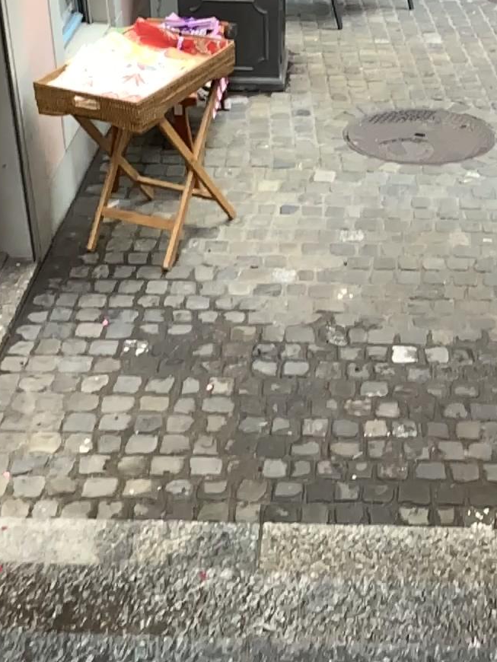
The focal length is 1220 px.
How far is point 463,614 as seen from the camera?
2.77 metres

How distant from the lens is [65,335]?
433cm

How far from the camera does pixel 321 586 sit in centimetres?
296

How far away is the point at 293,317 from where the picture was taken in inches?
173

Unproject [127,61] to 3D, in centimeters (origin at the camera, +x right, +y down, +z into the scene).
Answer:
(-45, -100, 451)

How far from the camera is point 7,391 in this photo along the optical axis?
403 cm

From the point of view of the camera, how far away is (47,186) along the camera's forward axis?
4617 millimetres

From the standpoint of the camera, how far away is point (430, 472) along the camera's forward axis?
3.64 metres

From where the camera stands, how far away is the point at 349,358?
165 inches

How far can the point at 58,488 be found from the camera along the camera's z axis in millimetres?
3535
